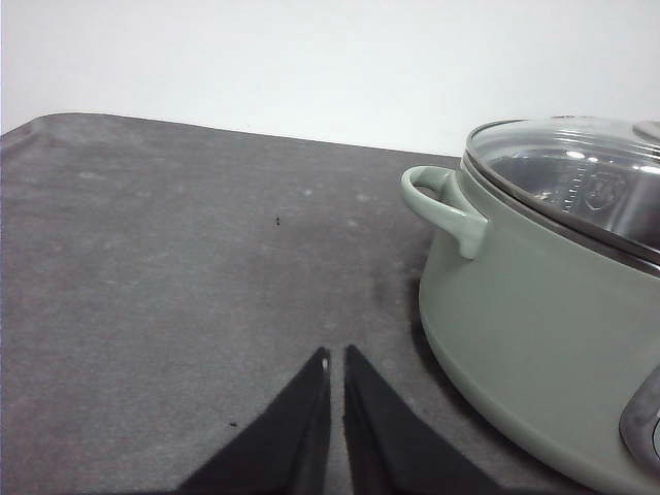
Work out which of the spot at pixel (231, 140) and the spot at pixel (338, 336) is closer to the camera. The spot at pixel (338, 336)
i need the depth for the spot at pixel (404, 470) Approximately 2.9 inches
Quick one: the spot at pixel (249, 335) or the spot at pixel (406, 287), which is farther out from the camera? The spot at pixel (406, 287)
